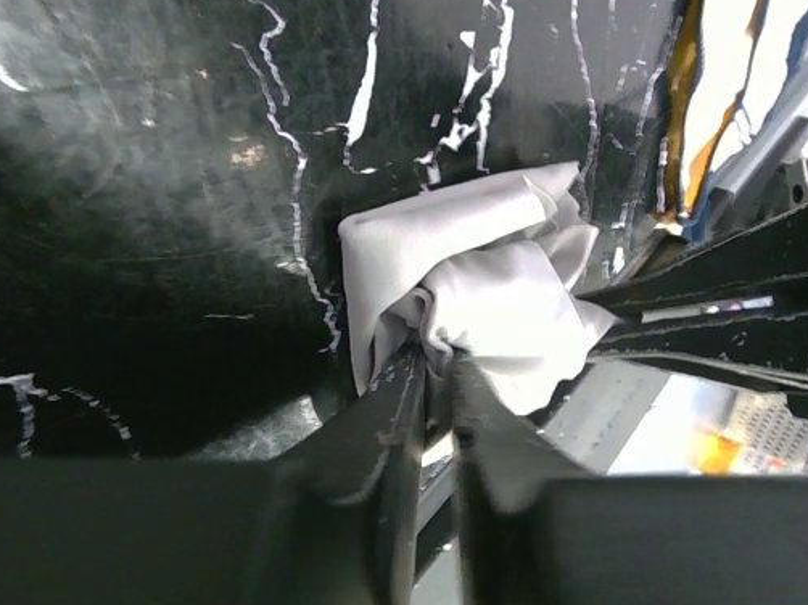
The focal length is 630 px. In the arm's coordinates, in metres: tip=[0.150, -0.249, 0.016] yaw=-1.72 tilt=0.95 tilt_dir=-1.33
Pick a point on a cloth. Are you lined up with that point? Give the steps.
Cloth: pixel (470, 266)
Where the gripper would land, going straight down: (405, 345)
Error right in the image ≈ 0.004 m
Error up in the image ≈ 0.026 m
Image right, in the arm's axes = (cos(yaw), sin(yaw)) = (cos(-1.72), sin(-1.72)) = (-0.149, -0.989)
Image up, in the arm's axes = (-sin(yaw), cos(yaw)) = (0.989, -0.149)
Move = error right · image right + error up · image up = 0.004 · (-0.149, -0.989) + 0.026 · (0.989, -0.149) = (0.025, -0.008) m
Target = tip + move = (0.150, -0.249) + (0.025, -0.008) = (0.175, -0.257) m
Distance to move = √(0.025² + (-0.008)²) = 0.026 m
Lined up (within 0.02 m)? 0.026 ≥ 0.02, so no
